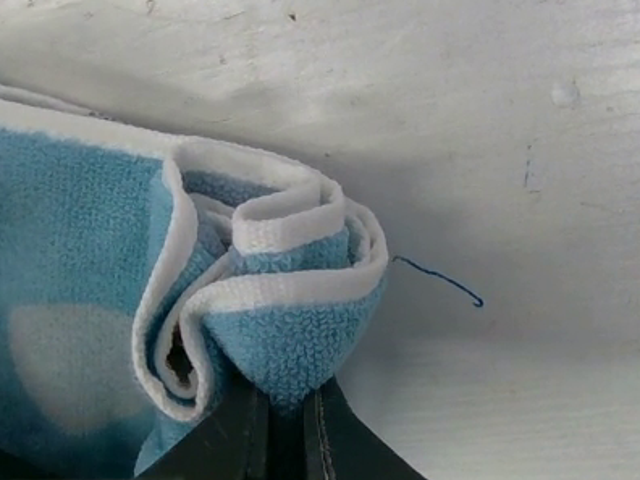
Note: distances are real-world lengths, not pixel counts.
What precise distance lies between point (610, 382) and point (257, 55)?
111mm

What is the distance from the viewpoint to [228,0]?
0.136 m

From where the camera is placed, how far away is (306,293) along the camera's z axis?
11.7 centimetres

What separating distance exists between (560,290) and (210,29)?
0.315ft

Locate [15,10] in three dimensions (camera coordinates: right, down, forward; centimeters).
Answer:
(-7.1, -5.3, 14.9)

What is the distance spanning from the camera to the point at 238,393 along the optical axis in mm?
116

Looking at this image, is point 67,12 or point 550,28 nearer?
point 550,28

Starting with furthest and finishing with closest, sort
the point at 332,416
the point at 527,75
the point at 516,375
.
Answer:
1. the point at 516,375
2. the point at 527,75
3. the point at 332,416

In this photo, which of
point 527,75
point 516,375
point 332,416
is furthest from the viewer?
point 516,375

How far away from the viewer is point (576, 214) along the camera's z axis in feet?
0.450

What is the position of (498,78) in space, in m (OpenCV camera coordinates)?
(0.035, -0.032, 0.130)

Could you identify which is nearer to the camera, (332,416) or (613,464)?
(332,416)

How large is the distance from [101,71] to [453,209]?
0.286 ft

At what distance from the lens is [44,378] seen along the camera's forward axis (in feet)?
0.562

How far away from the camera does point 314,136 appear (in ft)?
0.473

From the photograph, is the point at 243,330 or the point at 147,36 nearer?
the point at 243,330

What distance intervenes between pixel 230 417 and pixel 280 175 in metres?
0.057

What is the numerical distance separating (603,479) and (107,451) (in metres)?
0.137

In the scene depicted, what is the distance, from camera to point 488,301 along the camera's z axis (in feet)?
0.495

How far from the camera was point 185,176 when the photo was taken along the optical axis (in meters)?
0.143

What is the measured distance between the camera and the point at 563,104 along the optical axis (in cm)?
12.9

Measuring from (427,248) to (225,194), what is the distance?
0.048 metres

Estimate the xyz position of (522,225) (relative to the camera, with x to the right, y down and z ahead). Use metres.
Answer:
(0.044, -0.003, 0.141)
